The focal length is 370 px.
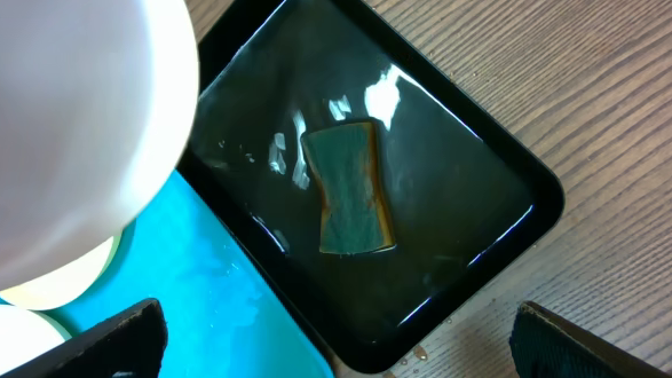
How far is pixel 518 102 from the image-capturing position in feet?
0.886

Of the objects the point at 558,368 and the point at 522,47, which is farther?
the point at 522,47

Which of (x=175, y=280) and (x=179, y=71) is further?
(x=175, y=280)

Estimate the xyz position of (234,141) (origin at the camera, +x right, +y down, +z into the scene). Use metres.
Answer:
(-0.087, -0.041, 0.319)

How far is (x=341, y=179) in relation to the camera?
27.7 centimetres

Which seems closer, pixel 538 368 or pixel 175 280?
pixel 538 368

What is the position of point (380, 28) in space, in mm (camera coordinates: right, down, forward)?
(34, -123, 282)

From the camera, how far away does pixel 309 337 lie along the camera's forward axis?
0.309m

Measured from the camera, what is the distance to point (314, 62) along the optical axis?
30.3 centimetres

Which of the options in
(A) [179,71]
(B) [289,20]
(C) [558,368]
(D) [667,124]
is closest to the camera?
(C) [558,368]

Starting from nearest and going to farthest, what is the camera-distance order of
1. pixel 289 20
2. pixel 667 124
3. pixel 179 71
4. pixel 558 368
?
pixel 558 368 → pixel 179 71 → pixel 667 124 → pixel 289 20

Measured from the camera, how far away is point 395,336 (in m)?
0.288

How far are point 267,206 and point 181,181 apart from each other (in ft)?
0.284

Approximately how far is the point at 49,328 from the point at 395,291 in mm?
336

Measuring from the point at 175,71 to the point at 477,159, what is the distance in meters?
0.209

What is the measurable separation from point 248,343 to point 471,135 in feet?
0.817

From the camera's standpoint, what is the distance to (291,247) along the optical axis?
0.307 m

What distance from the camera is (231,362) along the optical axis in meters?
0.323

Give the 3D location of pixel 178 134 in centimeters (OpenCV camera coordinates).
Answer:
(-7.5, -2.6, 17.5)

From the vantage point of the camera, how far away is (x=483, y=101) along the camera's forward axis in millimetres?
276

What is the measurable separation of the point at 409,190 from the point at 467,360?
13.5 cm

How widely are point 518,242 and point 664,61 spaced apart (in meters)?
0.156

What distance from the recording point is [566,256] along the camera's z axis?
26.4cm
